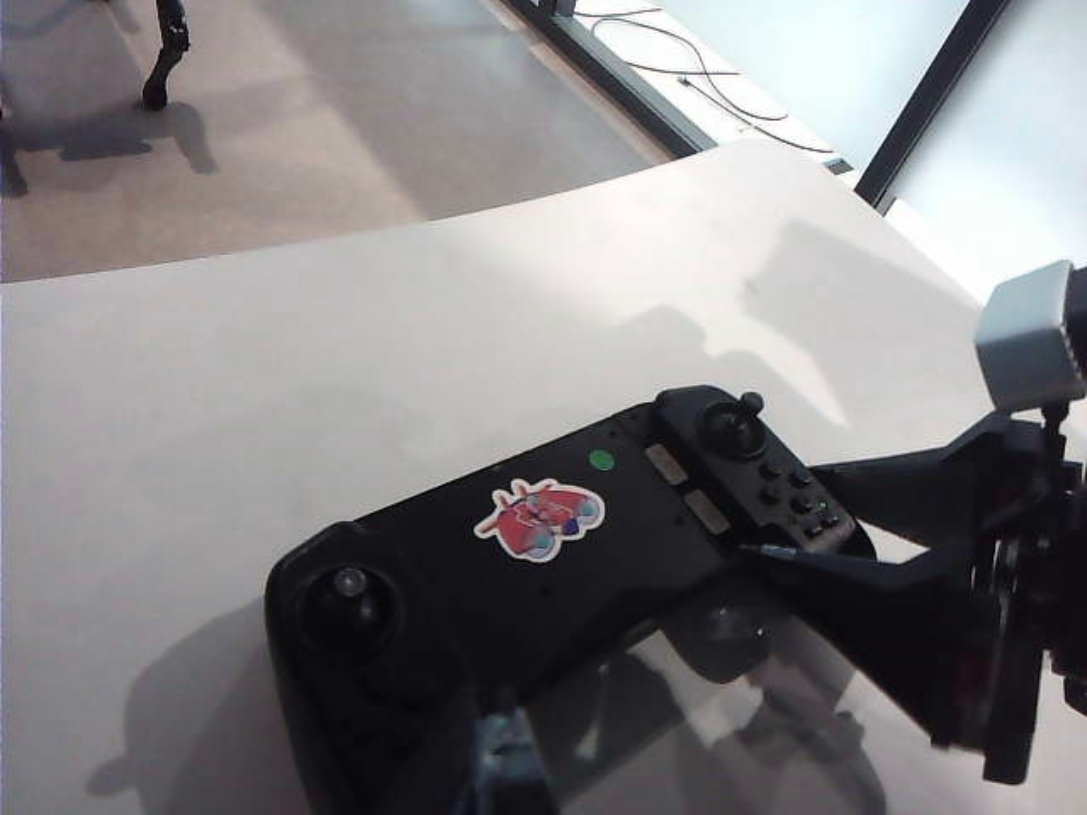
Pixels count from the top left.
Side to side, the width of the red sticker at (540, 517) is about 38 mm.
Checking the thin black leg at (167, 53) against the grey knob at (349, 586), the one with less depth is the grey knob.
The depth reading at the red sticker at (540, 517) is 293 mm.
